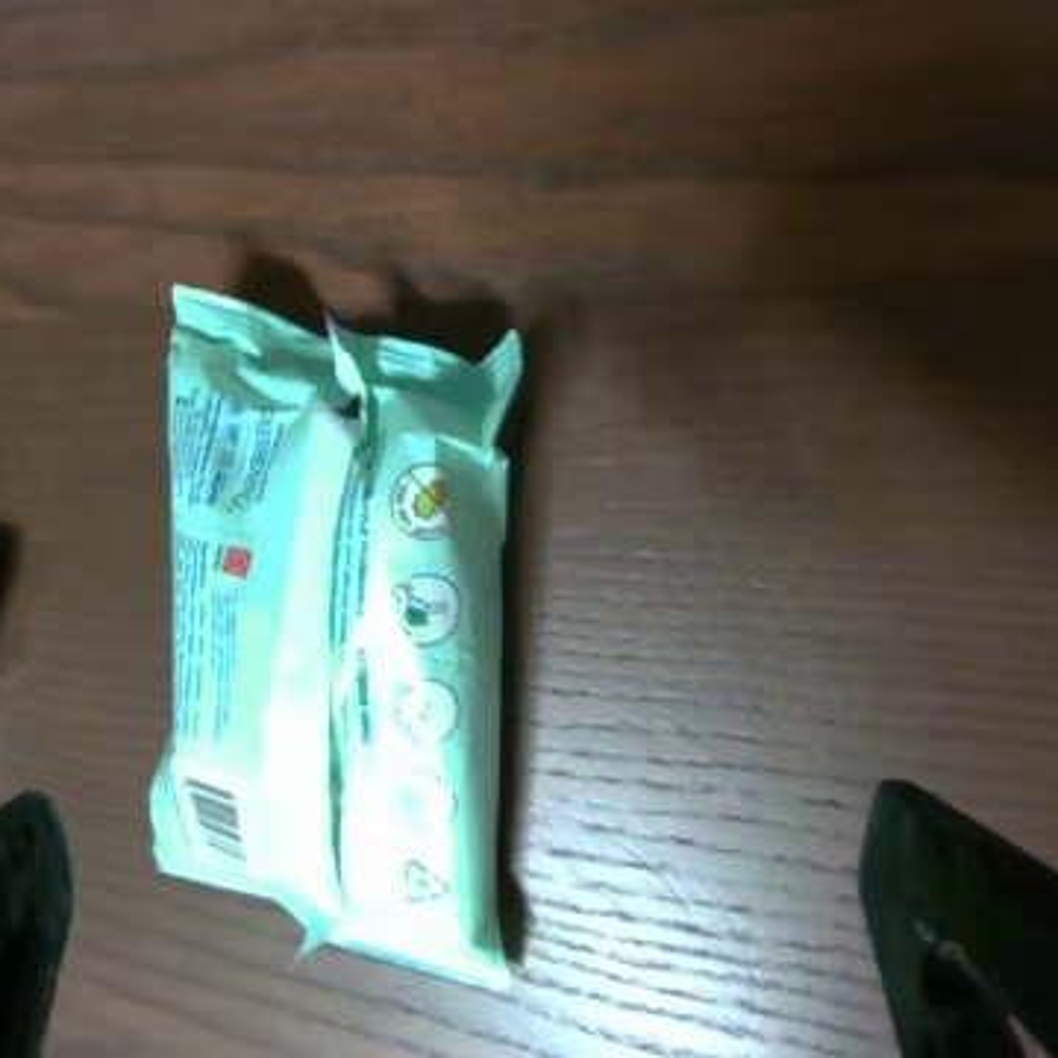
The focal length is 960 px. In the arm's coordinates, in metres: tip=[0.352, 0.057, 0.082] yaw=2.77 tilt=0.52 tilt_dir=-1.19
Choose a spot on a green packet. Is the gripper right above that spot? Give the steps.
Green packet: at (324, 789)
Where the gripper would land: (628, 682)
Error right in the image ≈ -0.054 m
Error up in the image ≈ -0.021 m
Image right, in the arm's axes = (cos(yaw), sin(yaw)) = (cos(2.77), sin(2.77)) = (-0.932, 0.363)
Image up, in the arm's axes = (-sin(yaw), cos(yaw)) = (-0.363, -0.932)
Move = error right × image right + error up × image up = -0.054 × (-0.932, 0.363) + (-0.021) × (-0.363, -0.932) = (0.058, 0.000) m
New position = tip + move = (0.352, 0.057) + (0.058, 0.000) = (0.410, 0.057) m
Distance to move = √(0.058² + 0.000²) = 0.058 m
Lined up (within 0.02 m)? 0.058 ≥ 0.02, so no
